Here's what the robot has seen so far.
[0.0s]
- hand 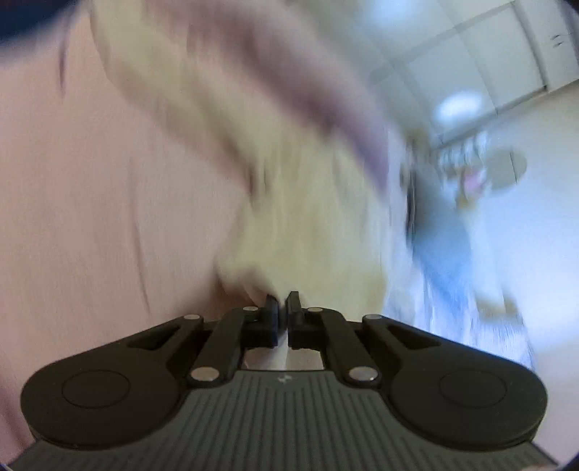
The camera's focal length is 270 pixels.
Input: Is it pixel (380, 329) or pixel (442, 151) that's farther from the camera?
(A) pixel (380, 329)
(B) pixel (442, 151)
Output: (B) pixel (442, 151)
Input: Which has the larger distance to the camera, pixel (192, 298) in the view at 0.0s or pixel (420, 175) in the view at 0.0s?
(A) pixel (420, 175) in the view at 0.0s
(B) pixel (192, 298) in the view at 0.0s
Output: (A) pixel (420, 175) in the view at 0.0s
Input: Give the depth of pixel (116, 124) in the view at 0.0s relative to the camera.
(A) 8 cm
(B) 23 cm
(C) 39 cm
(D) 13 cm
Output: (B) 23 cm
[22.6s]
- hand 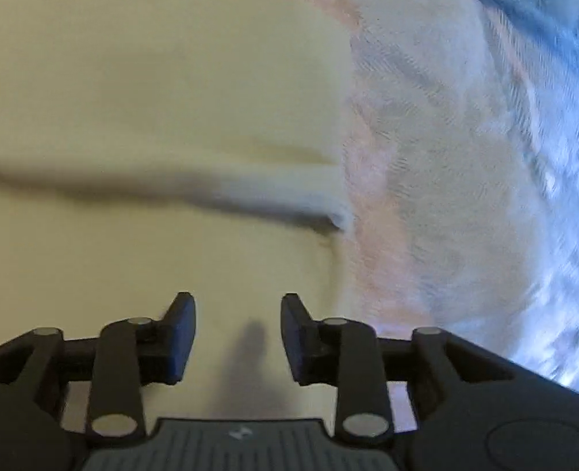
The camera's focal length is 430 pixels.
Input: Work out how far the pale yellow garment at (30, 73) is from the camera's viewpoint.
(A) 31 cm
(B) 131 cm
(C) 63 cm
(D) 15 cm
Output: (D) 15 cm
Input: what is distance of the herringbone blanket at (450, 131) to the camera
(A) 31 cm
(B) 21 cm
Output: (A) 31 cm
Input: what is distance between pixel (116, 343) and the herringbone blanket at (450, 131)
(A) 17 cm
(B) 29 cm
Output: (B) 29 cm
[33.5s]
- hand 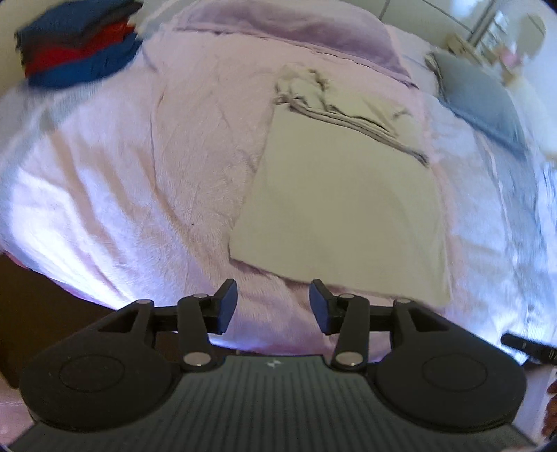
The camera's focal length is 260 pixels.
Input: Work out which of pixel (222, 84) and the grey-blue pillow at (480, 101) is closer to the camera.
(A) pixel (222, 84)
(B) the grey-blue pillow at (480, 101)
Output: (A) pixel (222, 84)
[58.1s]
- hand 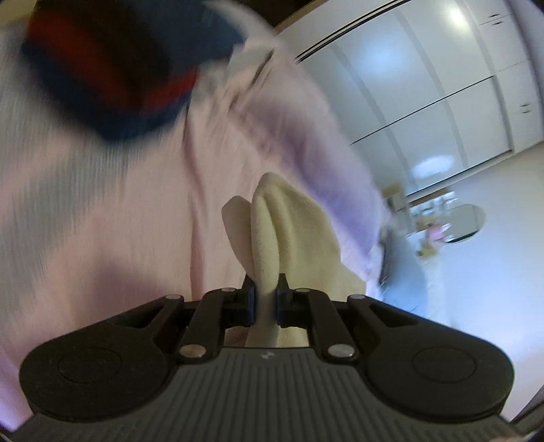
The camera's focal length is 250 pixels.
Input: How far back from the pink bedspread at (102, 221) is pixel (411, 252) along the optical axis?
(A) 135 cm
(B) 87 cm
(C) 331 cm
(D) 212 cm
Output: (B) 87 cm
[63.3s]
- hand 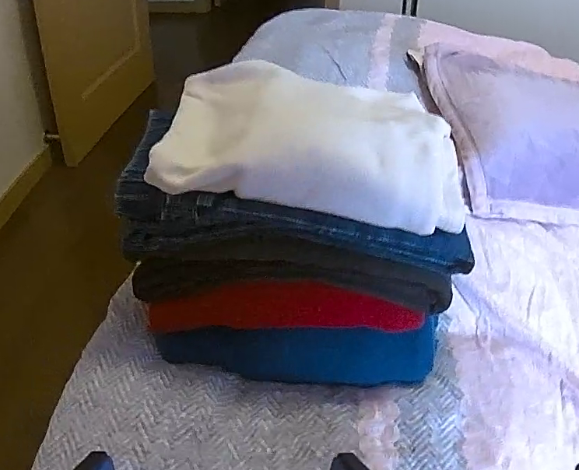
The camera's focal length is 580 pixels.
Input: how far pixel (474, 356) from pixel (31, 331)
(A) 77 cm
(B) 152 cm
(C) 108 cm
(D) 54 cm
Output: (C) 108 cm
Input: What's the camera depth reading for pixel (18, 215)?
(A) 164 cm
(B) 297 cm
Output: (A) 164 cm
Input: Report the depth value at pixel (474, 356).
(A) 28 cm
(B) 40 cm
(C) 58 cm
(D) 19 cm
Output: (C) 58 cm
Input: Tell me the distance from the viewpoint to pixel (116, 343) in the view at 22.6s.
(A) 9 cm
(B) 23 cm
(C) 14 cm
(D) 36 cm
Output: (A) 9 cm
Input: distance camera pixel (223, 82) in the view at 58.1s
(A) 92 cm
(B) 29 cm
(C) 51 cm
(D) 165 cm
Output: (C) 51 cm
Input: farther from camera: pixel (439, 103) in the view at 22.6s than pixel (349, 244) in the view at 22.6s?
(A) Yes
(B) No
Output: (A) Yes
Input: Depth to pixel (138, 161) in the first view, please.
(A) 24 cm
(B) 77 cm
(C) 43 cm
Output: (A) 24 cm
